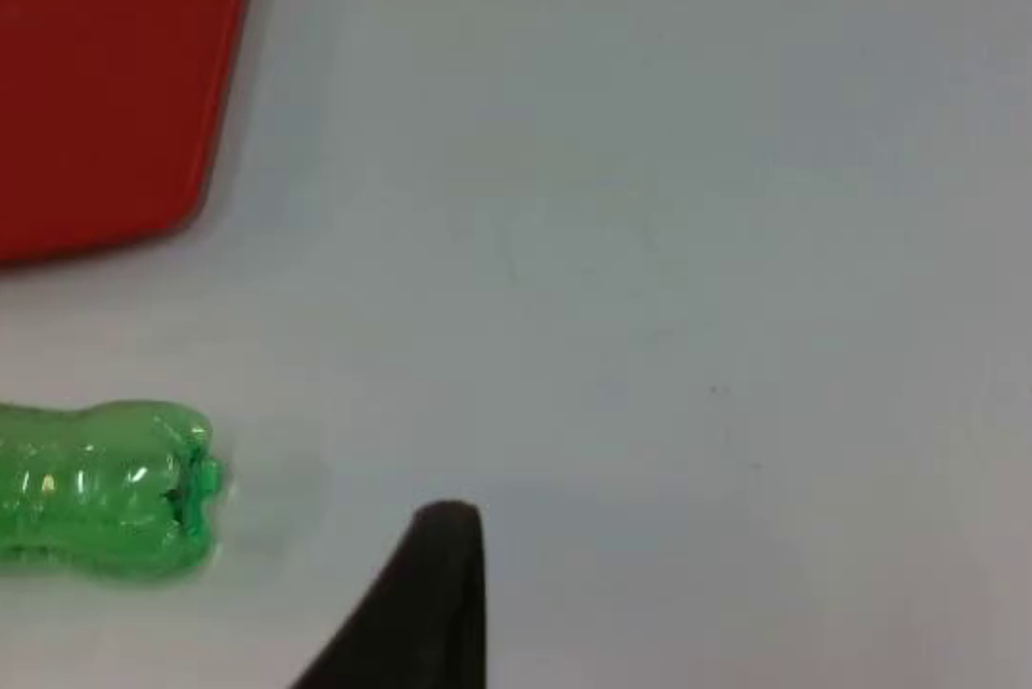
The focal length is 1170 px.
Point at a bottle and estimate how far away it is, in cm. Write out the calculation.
Location: (102, 488)
Opposite edges: (67, 561), (71, 411)
Size in the image = √((71 − 67)² + (561 − 411)²) = 150 px
True size ≈ 5.2 cm
Depth = focal length × true size / size in the image = 1170 × 5.2 / 150 = 40.6 cm
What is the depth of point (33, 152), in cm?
56.0
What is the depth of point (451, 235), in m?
0.518
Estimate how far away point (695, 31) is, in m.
0.599
